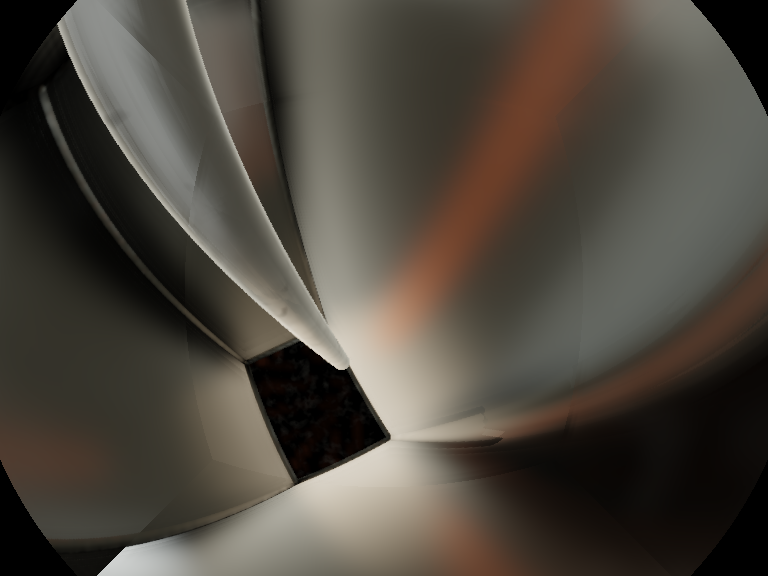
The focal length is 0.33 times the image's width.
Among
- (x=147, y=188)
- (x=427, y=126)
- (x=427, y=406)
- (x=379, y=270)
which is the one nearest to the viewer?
(x=427, y=126)

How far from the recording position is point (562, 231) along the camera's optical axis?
0.062m

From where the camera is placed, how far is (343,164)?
191 mm

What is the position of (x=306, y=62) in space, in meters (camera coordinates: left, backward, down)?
(0.072, -0.161, -0.208)

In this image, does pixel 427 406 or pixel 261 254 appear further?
pixel 427 406

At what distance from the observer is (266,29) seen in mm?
219

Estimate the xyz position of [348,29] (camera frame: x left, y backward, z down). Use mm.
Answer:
(21, -93, -153)

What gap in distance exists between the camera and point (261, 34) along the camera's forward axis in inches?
9.67

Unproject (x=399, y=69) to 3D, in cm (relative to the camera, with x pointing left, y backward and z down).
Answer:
(-0.7, -8.5, -9.9)

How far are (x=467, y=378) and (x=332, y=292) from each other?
0.433 meters

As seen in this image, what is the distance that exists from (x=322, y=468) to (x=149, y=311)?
828mm

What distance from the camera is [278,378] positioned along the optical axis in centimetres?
100.9

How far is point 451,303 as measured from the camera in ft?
0.450

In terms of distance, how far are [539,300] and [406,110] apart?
0.326ft

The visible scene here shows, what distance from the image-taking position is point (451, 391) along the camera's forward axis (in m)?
0.186

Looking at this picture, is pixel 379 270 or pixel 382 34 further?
pixel 379 270

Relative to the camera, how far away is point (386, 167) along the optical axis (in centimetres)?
13.6

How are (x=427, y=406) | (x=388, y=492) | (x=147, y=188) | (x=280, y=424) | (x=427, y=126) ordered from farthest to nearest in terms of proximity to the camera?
(x=280, y=424)
(x=147, y=188)
(x=427, y=406)
(x=388, y=492)
(x=427, y=126)

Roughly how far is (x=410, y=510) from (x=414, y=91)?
0.616ft

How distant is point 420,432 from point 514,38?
16.99 inches

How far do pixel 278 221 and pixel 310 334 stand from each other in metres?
0.515

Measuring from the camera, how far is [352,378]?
40.74 inches

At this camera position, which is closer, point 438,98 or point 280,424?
point 438,98
